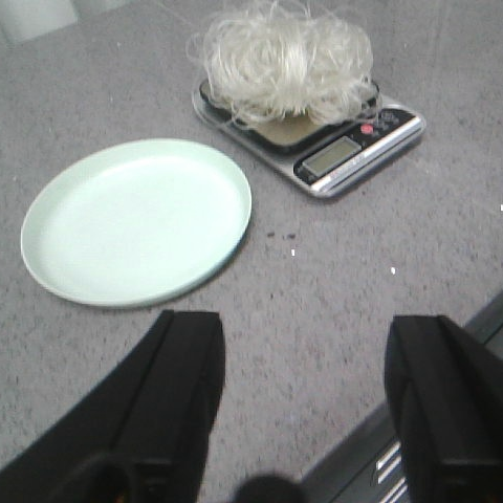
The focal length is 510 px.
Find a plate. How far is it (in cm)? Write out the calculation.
Pixel: (141, 220)
Endpoints: (23, 223), (247, 223)
Span in pixels = 247 - 23 = 224 px
True span: about 18.2 cm
Distance = focal length * true span / span in pixels = 510 * 18.2 / 224 = 41.4 cm
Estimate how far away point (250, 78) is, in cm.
45.2
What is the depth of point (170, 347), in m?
0.10
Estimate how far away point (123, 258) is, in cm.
40.9
